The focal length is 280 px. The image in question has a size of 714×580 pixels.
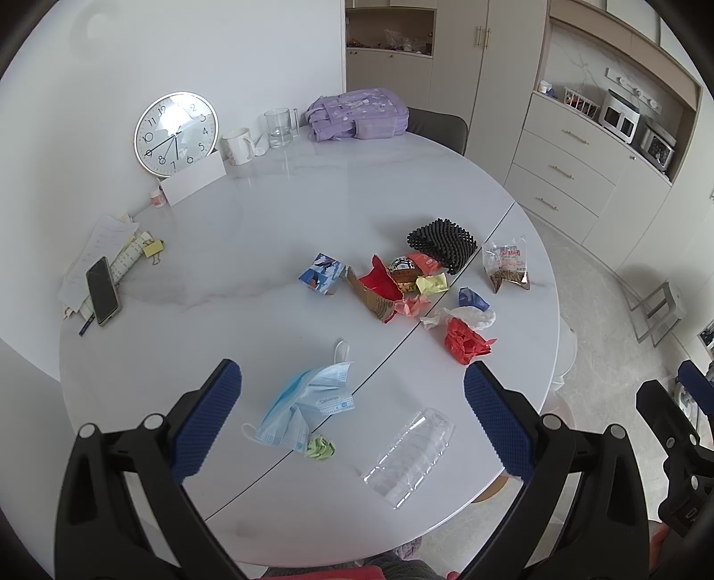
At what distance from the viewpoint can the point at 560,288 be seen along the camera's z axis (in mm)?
1388

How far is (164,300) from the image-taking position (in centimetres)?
43.9

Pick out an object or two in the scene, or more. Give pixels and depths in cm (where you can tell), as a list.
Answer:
- clear plastic tray [408, 454]
- snack bag [506, 263]: 44.2 cm
- torn red carton [376, 288]
- red crumpled wrapper [466, 341]: 36.5 cm
- small green paper wad [320, 447]: 30.2 cm
- round white table [277, 223]: 55.4 cm

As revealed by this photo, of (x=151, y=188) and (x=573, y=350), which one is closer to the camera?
(x=151, y=188)

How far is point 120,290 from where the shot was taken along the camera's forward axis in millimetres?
454

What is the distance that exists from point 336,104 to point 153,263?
0.806 metres

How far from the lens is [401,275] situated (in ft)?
1.438

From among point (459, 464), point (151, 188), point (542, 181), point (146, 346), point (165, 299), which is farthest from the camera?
point (542, 181)

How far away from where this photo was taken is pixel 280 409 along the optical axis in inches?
12.36

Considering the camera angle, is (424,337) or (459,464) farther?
(424,337)

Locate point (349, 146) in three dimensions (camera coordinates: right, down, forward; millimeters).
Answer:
(-6, -453, 776)

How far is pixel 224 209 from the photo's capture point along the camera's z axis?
595 millimetres

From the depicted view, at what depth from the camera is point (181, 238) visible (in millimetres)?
541

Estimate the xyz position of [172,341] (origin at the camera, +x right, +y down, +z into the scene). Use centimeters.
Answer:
(-30.3, 8.5, 39.0)

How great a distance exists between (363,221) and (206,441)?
0.523 meters

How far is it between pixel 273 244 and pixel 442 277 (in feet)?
1.052

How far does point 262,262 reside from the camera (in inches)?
19.31

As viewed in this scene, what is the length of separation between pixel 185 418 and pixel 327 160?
30.30 inches
